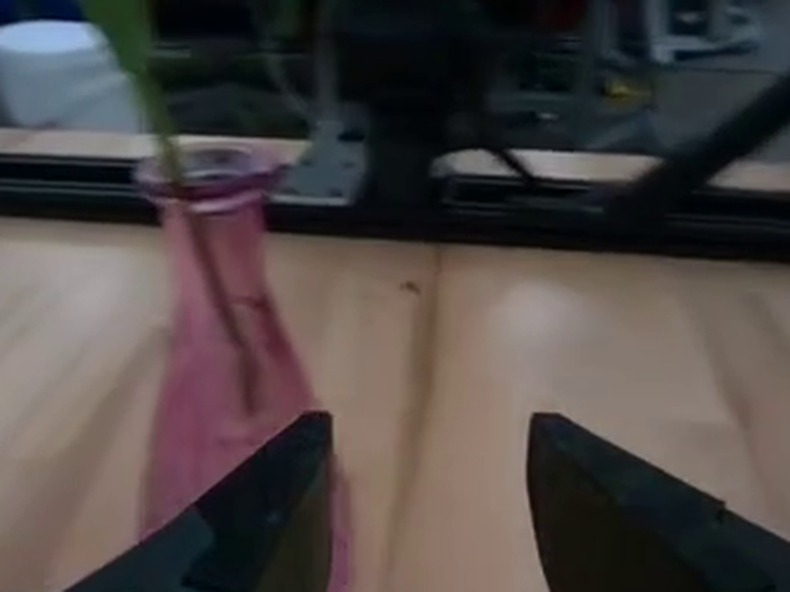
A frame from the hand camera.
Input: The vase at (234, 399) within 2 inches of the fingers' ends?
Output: no
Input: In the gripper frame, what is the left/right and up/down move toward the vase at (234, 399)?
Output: 1.9 inches left / 1.4 inches down
